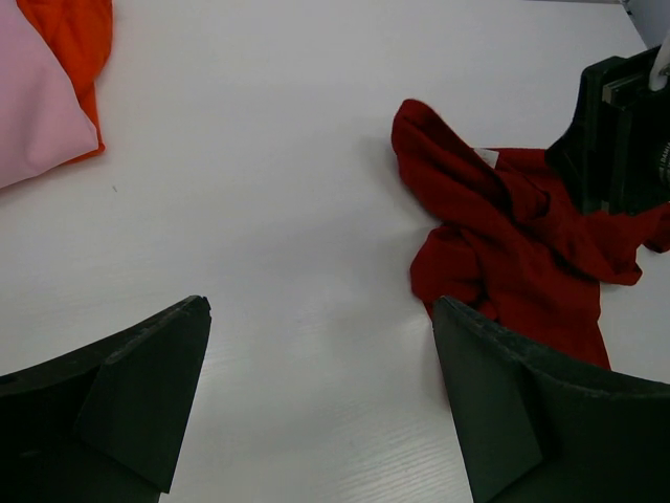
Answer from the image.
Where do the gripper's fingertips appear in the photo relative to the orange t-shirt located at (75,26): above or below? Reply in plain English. The gripper's fingertips appear below the orange t-shirt located at (75,26) in the photo.
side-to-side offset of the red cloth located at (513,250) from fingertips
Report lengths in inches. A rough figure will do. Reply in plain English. Centering the tool tip on the red cloth located at (513,250) calls for a sideways translation of 7in right.
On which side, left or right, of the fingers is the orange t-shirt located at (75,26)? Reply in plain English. Relative to my fingers, the orange t-shirt located at (75,26) is on my left.
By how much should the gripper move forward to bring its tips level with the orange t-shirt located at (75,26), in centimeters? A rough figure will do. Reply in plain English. Projected onto the approach axis, the distance from the fingertips to the orange t-shirt located at (75,26) comes to 31cm.
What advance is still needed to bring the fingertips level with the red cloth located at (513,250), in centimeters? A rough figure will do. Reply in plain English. The red cloth located at (513,250) lies ahead of the gripper tips, along the gripper axis, by 17cm.
